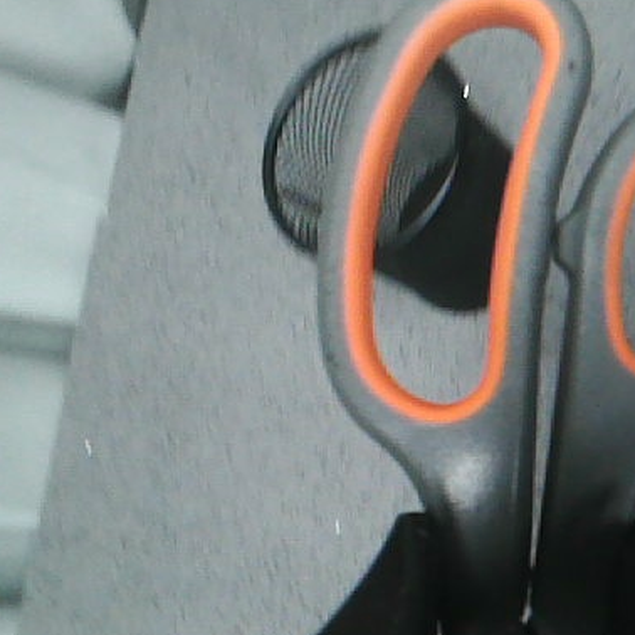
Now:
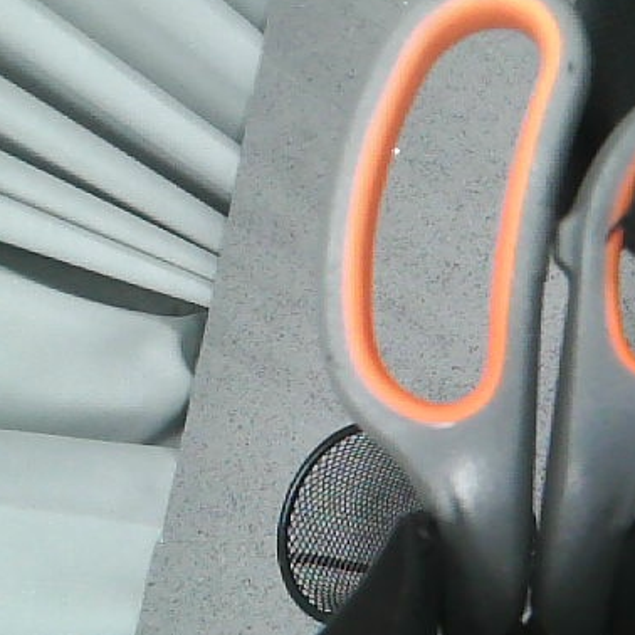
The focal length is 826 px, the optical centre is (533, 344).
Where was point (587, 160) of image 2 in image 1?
moved
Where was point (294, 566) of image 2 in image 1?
[279, 199]
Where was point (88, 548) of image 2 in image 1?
[23, 200]
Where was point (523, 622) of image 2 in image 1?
moved
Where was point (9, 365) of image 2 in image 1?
out of view
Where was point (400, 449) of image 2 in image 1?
moved
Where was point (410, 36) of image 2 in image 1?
moved
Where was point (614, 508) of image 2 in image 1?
moved
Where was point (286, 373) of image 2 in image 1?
[252, 29]
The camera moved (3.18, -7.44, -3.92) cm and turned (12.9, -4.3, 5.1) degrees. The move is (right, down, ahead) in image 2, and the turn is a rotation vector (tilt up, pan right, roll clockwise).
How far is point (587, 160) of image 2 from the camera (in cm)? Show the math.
In image 1: it moved, so can't triangulate
Estimated depth ≈ 11.7 cm
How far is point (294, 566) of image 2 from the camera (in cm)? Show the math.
In image 1: (279, 199)
Lens distortion: small
Without the rotation = (279, 199) rotated by (-12.9, 4.3, -5.1) degrees = (345, 407)
Disparity in y = 407 − 566 = -159 px
Pixels from centre = 407 − 344 = 63 px
Depth = (focal length × move down − pixels from centre × move ahead) / disparity = (826 × (-7.44) − 63 × (-3.92)) / (-159) = (-6145.44 − (-246.96)) / (-159) = -5898.48 / (-159) = 37.1 cm
